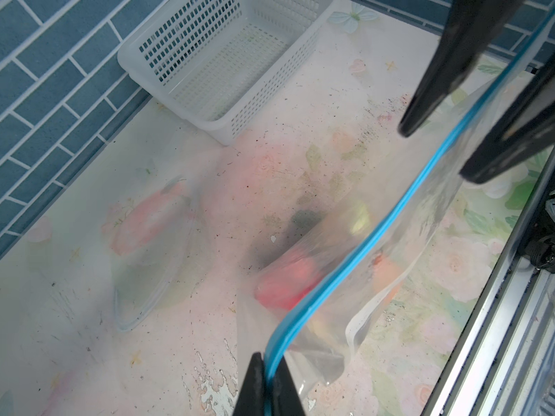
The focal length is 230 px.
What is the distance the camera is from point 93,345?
0.355 m

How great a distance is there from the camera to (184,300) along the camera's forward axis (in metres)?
0.374

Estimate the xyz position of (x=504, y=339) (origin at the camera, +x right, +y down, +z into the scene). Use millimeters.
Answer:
(329, 178, 342)

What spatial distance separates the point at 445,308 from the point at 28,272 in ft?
2.369

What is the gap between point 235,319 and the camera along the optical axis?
0.362m

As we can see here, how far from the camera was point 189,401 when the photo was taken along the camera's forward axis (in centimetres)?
32.4

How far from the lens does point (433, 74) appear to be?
9.7 centimetres

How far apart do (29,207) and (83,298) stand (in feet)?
0.728

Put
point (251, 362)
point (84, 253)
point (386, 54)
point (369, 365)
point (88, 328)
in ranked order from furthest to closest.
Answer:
1. point (386, 54)
2. point (84, 253)
3. point (88, 328)
4. point (369, 365)
5. point (251, 362)

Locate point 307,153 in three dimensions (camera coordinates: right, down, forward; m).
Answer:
(0.056, -0.095, 0.458)

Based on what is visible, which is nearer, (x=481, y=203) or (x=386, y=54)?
(x=481, y=203)

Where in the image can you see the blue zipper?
[356,252]

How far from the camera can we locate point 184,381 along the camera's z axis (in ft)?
1.094

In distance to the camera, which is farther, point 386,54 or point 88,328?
point 386,54

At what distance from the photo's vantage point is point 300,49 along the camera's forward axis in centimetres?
44.4

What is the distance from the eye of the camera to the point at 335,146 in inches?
18.15

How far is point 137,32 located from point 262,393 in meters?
0.572

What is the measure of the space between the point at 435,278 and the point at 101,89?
68.4 cm
